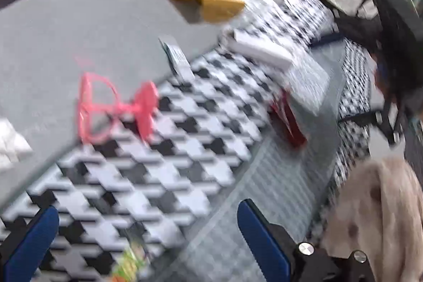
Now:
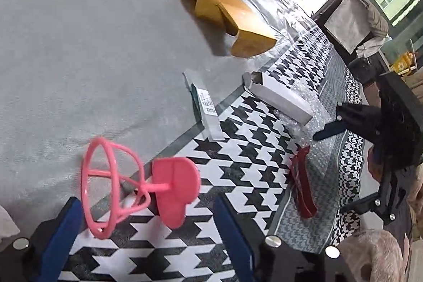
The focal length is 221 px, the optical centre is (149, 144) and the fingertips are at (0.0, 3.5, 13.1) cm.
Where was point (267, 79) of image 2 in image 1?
[239, 34]
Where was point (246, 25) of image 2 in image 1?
out of view
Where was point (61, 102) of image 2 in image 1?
[63, 70]
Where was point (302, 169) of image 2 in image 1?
[287, 107]
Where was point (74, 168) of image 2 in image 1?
[74, 109]
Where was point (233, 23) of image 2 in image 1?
out of view
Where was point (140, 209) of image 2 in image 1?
[123, 130]
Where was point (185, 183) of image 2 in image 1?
[150, 101]
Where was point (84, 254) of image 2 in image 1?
[78, 165]
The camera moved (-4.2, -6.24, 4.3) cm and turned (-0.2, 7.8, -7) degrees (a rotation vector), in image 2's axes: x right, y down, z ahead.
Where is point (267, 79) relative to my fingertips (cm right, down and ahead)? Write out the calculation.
Match in image 1: (239, 34)
Lens distortion: noticeable, but triangulation still works here
Without the rotation = (239, 34) rotated by (0.2, -7.8, 7) degrees = (218, 48)
Shift in x = 218 - 267 = -49 px
Pixels from centre = 218 - 149 = 69 px
Depth = (focal length * move right - pixels from centre * move ahead) / shift = (221 * (-4.2) - 69 * 4.3) / (-49) = (-928.2 - 296.7) / (-49) = -1224.9 / (-49) = 25.0 cm
Right of the camera ≈ 15.5 cm
Down from the camera ≈ -8.6 cm
From the fingertips = (right, down, depth) - fingertips = (15.5, -8.6, 25.0) - (0.0, 3.5, 13.1) = (15.5, -12.1, 11.9) cm
Would the fingertips close on that exact spot? no
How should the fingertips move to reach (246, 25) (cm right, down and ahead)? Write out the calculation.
Match in image 1: out of view, so can't triangulate
Depth ≈ 23.2 cm
Right of the camera ≈ 12.5 cm
Down from the camera ≈ -15.3 cm
From the fingertips = (right, down, depth) - fingertips = (12.5, -15.3, 23.2) - (0.0, 3.5, 13.1) = (12.5, -18.8, 10.1) cm
Would the fingertips close on that exact spot? no
